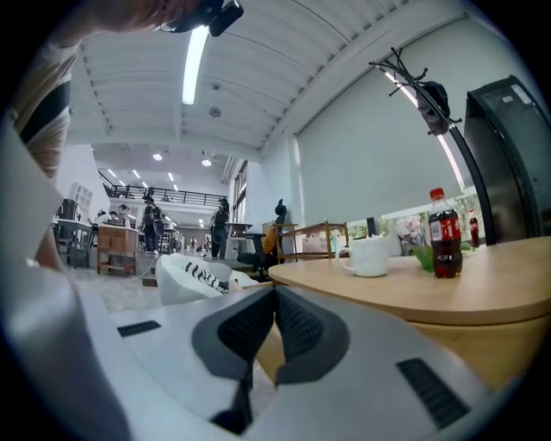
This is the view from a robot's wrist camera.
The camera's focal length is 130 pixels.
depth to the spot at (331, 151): 1.568 meters
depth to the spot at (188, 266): 0.932 meters
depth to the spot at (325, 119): 1.639 meters
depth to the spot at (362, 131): 1.147 meters
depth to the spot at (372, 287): 0.193 meters
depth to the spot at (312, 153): 1.875 meters
